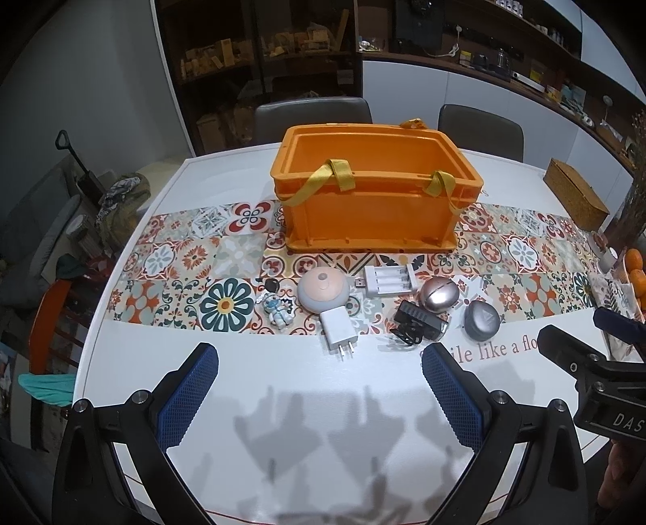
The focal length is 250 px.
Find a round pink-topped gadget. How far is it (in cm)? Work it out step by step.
Position in the image: (323, 289)
Edges: (297, 297), (347, 280)
Size in the image = √((347 - 297)² + (297 - 280)²) = 53 px
Actual size ≈ 7.0 cm
Depth = focal length × actual size / size in the image = 250 × 7.0 / 53 = 33.0 cm
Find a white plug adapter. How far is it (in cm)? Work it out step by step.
Position in the image: (338, 331)
Edges: (325, 336), (353, 327)
Size in the image = √((353 - 325)² + (336 - 327)²) = 29 px
Actual size ≈ 3.7 cm
Depth = focal length × actual size / size in the image = 250 × 3.7 / 29 = 31.9 cm
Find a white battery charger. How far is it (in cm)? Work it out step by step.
Position in the image: (389, 279)
Edges: (355, 282), (415, 280)
Size in the image = √((415 - 355)² + (282 - 280)²) = 60 px
Actual size ≈ 8.9 cm
Depth = focal length × actual size / size in the image = 250 × 8.9 / 60 = 37.1 cm
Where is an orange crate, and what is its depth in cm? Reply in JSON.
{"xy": [375, 201], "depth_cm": 31.9}
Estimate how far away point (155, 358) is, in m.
0.307
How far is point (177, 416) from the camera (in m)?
0.068
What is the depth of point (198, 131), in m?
1.038
